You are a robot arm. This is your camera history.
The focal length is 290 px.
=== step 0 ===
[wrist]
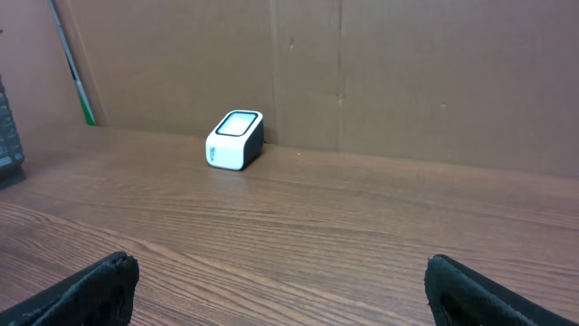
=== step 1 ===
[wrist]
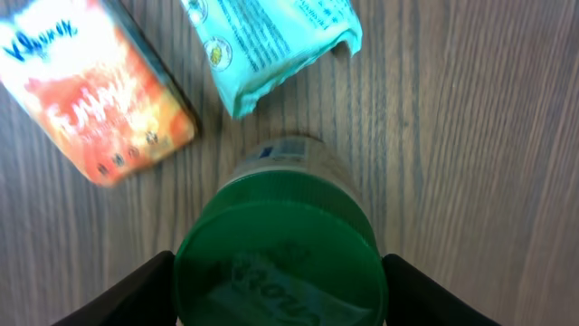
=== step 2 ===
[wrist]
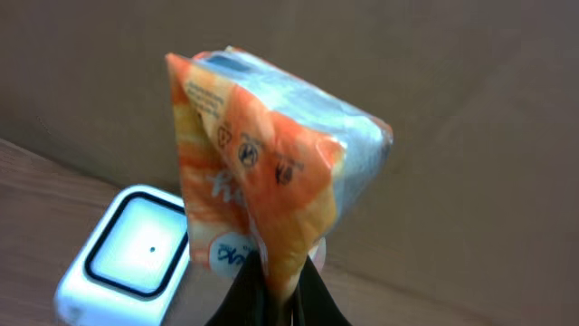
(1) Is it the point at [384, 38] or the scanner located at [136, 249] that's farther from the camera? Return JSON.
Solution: {"estimate": "scanner located at [136, 249]"}
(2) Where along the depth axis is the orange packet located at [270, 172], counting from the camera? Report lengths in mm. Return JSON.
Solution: {"estimate_mm": 68}
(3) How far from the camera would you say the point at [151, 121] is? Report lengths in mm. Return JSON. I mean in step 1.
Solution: {"estimate_mm": 130}
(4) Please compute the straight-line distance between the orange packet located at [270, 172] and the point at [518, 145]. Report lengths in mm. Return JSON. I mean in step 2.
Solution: {"estimate_mm": 257}
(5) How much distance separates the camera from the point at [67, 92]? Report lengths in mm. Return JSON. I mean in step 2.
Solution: {"estimate_mm": 303}
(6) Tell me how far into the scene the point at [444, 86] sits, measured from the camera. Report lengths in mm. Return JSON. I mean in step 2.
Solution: {"estimate_mm": 215}
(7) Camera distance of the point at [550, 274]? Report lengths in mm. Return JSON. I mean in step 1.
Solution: {"estimate_mm": 222}
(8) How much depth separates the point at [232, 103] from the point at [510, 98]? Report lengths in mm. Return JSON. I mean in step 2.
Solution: {"estimate_mm": 141}
